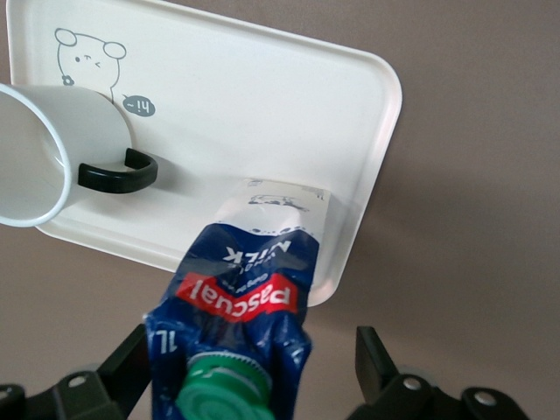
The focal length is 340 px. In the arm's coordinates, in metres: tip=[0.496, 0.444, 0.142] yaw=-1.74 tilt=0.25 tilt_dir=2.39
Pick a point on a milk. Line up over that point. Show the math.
Milk: pixel (240, 306)
Spot straight below the gripper: (290, 228)
Error right in the image ~ -0.004 m
Error up in the image ~ 0.027 m (measured parallel to the ground, though from here the point appears below the landing spot)
Image right, in the arm's axes = (cos(yaw), sin(yaw)) = (cos(-1.74), sin(-1.74)) = (-0.168, -0.986)
Image up, in the arm's axes = (-sin(yaw), cos(yaw)) = (0.986, -0.168)
Move = error right * image right + error up * image up = -0.004 * (-0.168, -0.986) + 0.027 * (0.986, -0.168) = (0.027, -0.001) m
New position = tip + move = (0.496, 0.444) + (0.027, -0.001) = (0.523, 0.443) m
Length of the move = sqrt(0.027**2 + (-0.001)**2) = 0.027 m
Lined up before moving (within 0.02 m)? 0.027 >= 0.02, so no
